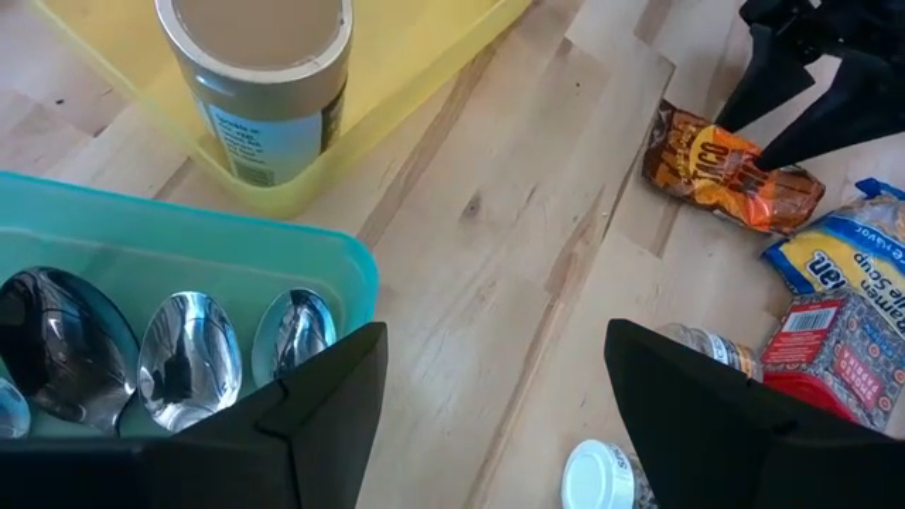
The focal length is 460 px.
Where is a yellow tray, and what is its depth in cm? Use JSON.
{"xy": [419, 37], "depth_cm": 29.1}
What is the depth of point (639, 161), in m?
0.32
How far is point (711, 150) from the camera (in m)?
0.32
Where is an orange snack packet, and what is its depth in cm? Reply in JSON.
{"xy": [699, 167], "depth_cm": 31.3}
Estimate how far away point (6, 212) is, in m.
0.18
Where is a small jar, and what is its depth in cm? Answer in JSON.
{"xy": [727, 348], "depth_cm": 25.6}
